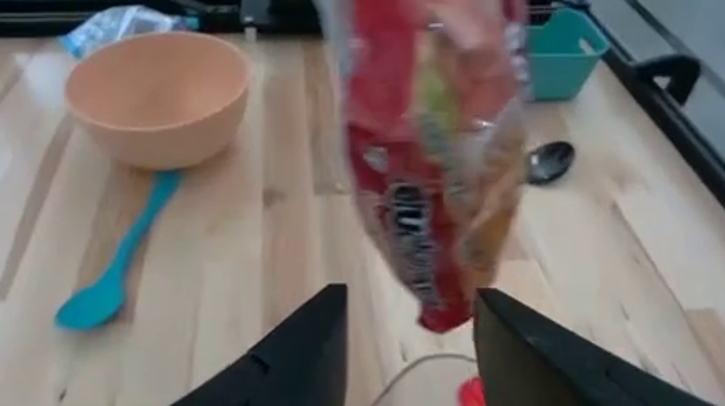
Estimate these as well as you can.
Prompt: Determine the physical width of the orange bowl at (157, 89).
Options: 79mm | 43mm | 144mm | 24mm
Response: 144mm

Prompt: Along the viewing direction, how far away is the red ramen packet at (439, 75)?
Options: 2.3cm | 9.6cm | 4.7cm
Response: 9.6cm

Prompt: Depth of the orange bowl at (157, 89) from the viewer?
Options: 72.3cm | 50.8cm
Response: 50.8cm

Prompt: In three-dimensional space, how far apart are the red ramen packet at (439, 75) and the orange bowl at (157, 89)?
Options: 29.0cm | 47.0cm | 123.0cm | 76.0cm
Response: 47.0cm

